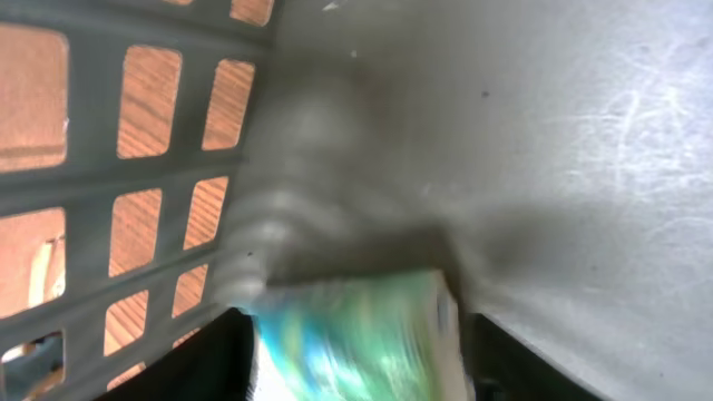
Of pixel (x=149, y=274) and pixel (x=604, y=33), the camera is closer to pixel (x=604, y=33).
The vector from pixel (x=604, y=33) to pixel (x=149, y=274) has a length of 0.14 m.
From where the picture was taken, pixel (x=91, y=117) is about 0.07 m away.
The distance from the camera to pixel (x=271, y=252) minus the distance to pixel (x=106, y=348) comes out to 0.03 m.
